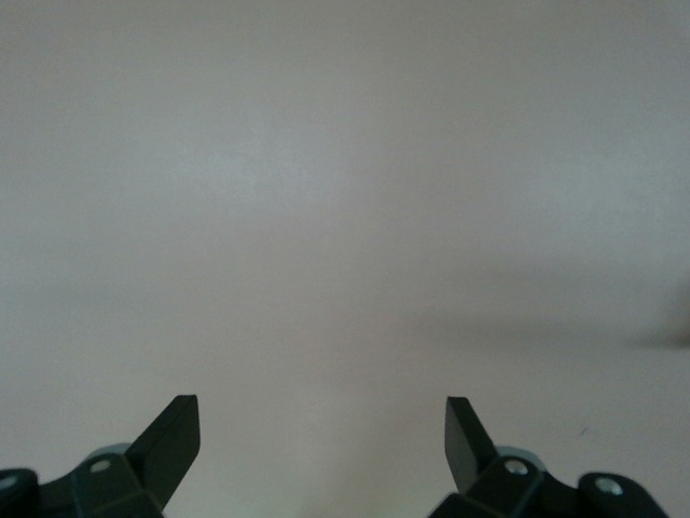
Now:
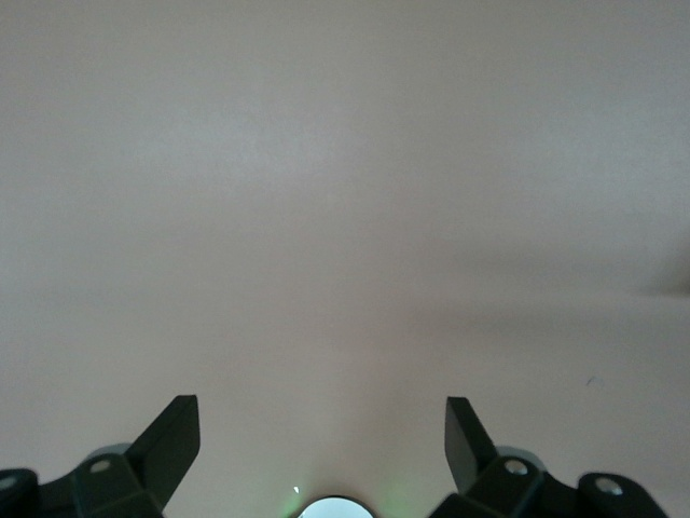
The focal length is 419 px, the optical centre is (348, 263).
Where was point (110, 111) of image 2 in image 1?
[113, 149]
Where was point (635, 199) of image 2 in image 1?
[630, 250]
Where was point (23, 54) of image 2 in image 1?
[31, 92]
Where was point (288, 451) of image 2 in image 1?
[277, 493]
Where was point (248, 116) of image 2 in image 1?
[248, 157]
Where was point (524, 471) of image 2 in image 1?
on the gripper
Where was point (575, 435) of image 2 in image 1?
hidden
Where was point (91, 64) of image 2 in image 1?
[96, 103]
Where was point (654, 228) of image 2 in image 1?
[649, 279]
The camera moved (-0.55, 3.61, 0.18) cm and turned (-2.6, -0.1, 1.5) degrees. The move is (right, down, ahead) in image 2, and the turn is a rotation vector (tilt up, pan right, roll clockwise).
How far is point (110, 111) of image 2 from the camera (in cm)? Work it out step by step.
Same point in image 1: (113, 149)
Lens distortion: small
Without the rotation = (113, 149) rotated by (2.6, 0.1, -1.5) degrees = (108, 135)
Parallax in y = 135 − 111 = 24 px
Pixels from centre = 135 − 263 = -128 px
Depth = (focal length × move down − pixels from centre × move ahead) / parallax = (419 × 3.61 − (-128) × 0.18) / 24 = (1512.59 − (-23.04)) / 24 = 1535.63 / 24 = 64.0 cm
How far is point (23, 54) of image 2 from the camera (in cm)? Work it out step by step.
Same point in image 1: (31, 92)
Lens distortion: small
Without the rotation = (31, 92) rotated by (2.6, 0.1, -1.5) degrees = (21, 78)
Parallax in y = 78 − 54 = 24 px
Pixels from centre = 78 − 263 = -185 px
Depth = (focal length × move down − pixels from centre × move ahead) / parallax = (419 × 3.61 − (-185) × 0.18) / 24 = (1512.59 − (-33.3)) / 24 = 1545.89 / 24 = 64.4 cm
